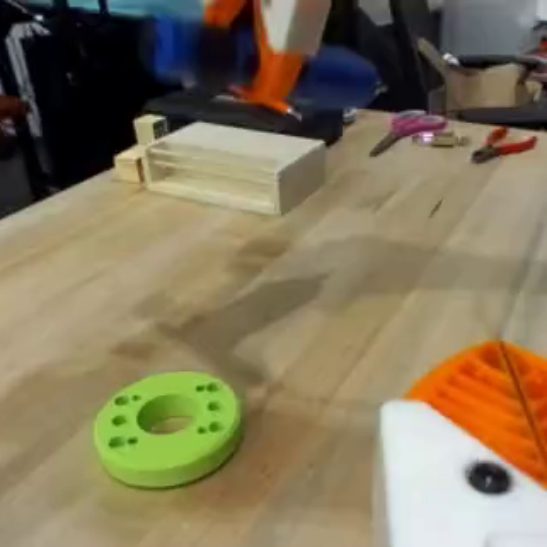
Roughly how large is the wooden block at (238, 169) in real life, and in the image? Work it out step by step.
Physical size ≈ 21.3 cm
Edge pixels: (145, 155), (323, 182)
Size in pixels = √((323 − 145)² + (182 − 155)²) = 180 px
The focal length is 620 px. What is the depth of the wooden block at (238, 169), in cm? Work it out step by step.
Depth = focal length × physical size / size in pixels = 620 × 21.3 / 180 = 73.4 cm
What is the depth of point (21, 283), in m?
0.560
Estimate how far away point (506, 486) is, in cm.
11.0
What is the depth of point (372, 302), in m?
0.534
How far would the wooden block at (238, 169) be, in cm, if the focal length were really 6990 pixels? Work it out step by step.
Depth = focal length × physical size / size in pixels = 6990 × 21.3 / 180 = 827.1 cm
